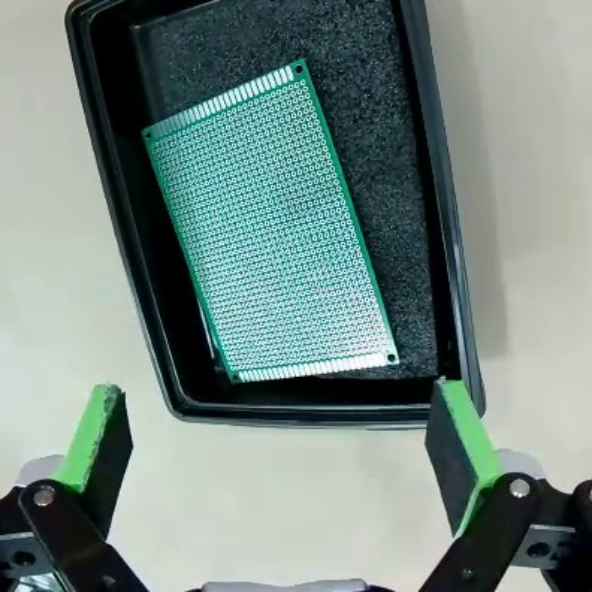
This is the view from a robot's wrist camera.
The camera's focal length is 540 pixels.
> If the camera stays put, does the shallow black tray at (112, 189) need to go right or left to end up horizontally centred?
Right.
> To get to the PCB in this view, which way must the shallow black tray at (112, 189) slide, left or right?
Right.
